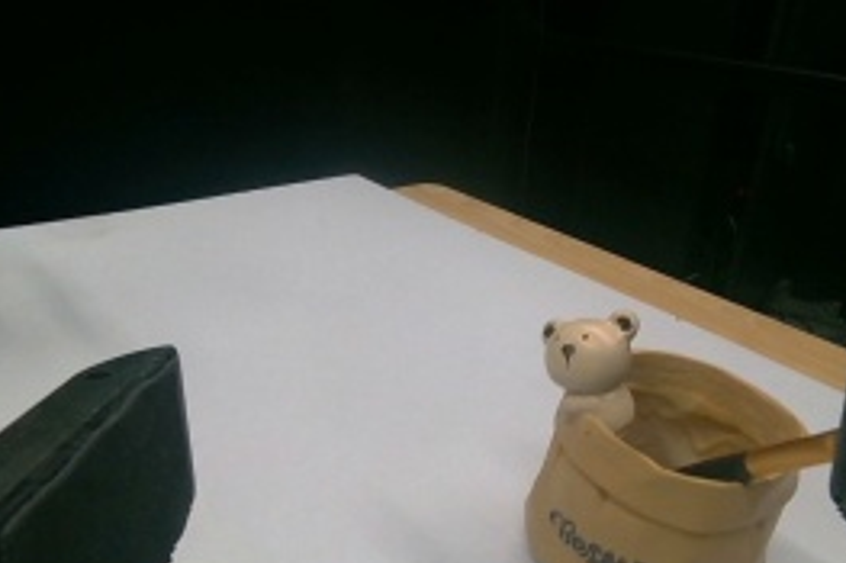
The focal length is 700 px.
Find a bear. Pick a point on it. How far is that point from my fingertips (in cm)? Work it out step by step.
Where the fingertips would meet: pixel (500, 381), depth ≈ 11.2 cm
Bear: pixel (587, 342), depth ≈ 21.7 cm
Ahead = object depth - fingertip depth = 21.7 - 11.2 = 10.5 cm
Right of the fingertips ≈ 3.5 cm
Down from the fingertips ≈ -0.4 cm
Straight-line distance = sqrt(ahead^2 + right^2 + down^2) = sqrt(10.5^2 + 3.5^2 + (-0.4)^2) = 11.1 cm
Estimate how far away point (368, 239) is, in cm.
56.4
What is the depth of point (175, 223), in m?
0.58
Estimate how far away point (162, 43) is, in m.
0.73
